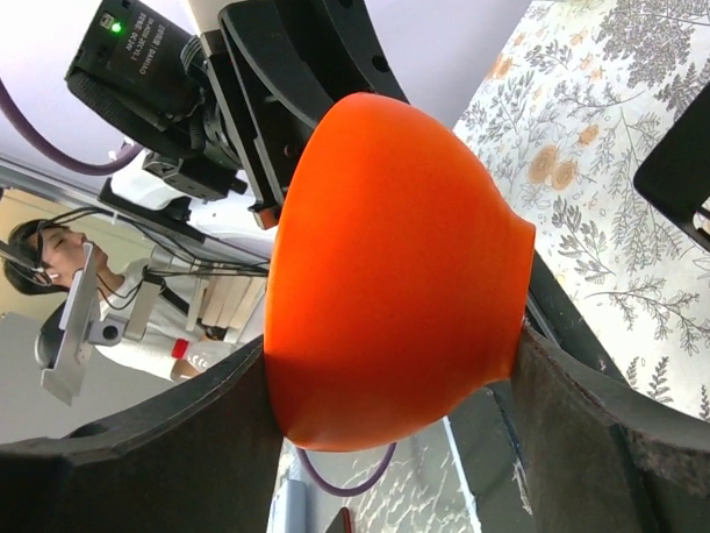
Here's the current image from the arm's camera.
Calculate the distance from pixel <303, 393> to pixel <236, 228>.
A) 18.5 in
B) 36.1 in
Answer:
A
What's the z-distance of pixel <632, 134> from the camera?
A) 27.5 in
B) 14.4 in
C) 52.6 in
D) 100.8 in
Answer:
B
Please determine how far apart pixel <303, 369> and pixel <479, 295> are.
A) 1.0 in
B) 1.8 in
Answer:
B
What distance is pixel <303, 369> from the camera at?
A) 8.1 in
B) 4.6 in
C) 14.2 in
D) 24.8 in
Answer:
B
